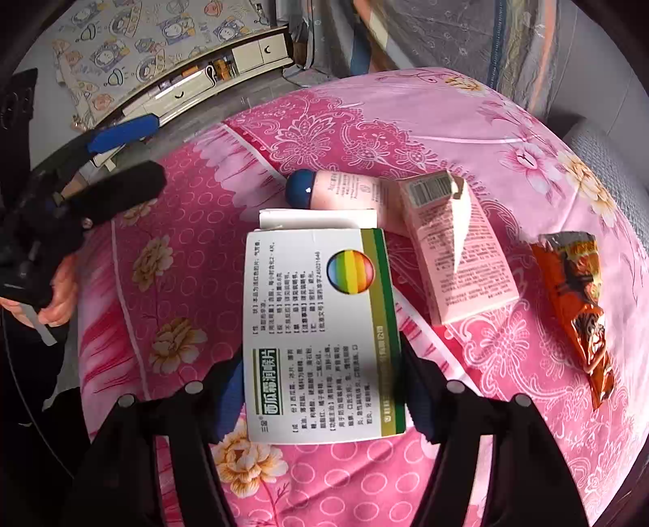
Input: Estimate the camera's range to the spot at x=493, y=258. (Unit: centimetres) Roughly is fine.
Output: 13 centimetres
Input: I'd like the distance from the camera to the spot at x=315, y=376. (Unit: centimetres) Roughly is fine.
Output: 9 centimetres
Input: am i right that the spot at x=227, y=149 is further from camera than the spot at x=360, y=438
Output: Yep
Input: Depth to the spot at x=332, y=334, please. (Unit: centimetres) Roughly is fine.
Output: 10 centimetres
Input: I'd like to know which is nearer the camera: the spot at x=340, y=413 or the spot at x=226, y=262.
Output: The spot at x=340, y=413
